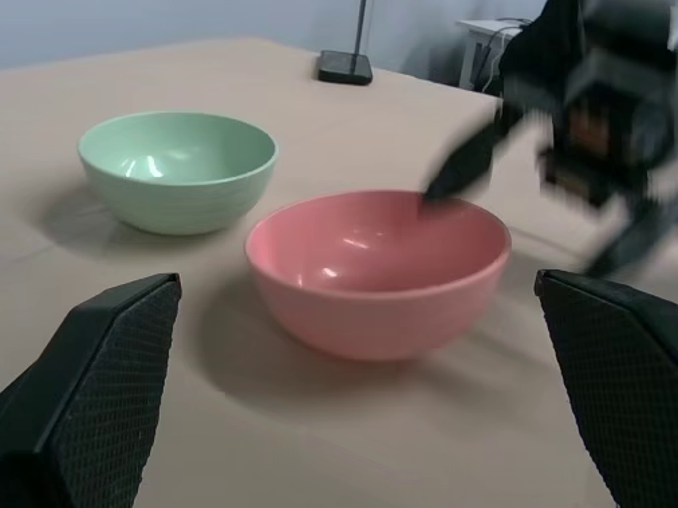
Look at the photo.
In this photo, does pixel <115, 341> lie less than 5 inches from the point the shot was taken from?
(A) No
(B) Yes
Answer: (B)
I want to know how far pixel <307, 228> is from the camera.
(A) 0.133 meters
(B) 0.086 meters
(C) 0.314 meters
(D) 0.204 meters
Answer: (C)
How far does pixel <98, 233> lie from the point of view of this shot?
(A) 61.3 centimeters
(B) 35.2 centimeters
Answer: (B)
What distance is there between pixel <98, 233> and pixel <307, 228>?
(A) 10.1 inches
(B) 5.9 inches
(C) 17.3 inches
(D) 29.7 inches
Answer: (B)
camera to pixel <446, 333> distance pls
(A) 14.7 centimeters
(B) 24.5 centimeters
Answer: (B)
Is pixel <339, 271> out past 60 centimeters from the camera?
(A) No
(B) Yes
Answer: (A)
